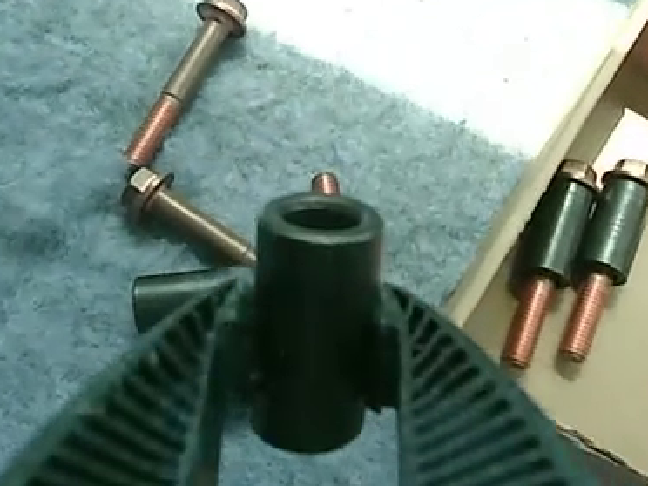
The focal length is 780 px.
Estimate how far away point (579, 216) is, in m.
0.271
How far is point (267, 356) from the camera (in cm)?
11.5
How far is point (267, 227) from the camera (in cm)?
11.1
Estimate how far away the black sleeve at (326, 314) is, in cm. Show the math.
True size: about 1.8 cm
Endpoints: (256, 314), (376, 315)
Apparent size = sqrt((376 - 256)^2 + (315 - 314)^2) = 120 px
Depth = focal length * true size / apparent size = 780 * 1.8 / 120 = 11.7 cm
